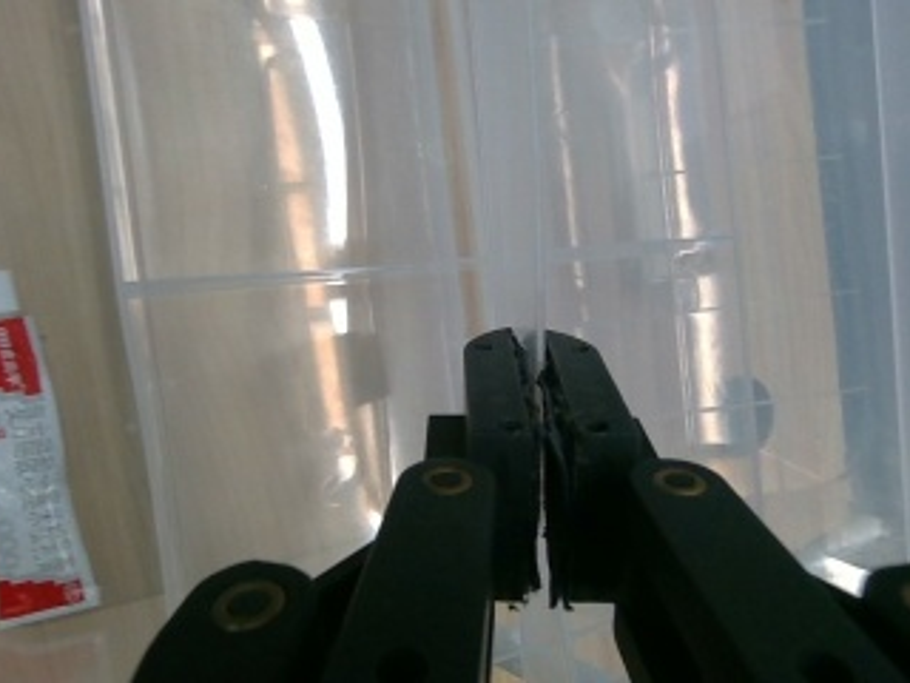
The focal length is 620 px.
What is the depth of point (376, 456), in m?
0.295
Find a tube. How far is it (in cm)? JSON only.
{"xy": [18, 451], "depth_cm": 21.8}
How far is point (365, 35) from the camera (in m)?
0.291
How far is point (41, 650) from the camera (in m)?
0.246
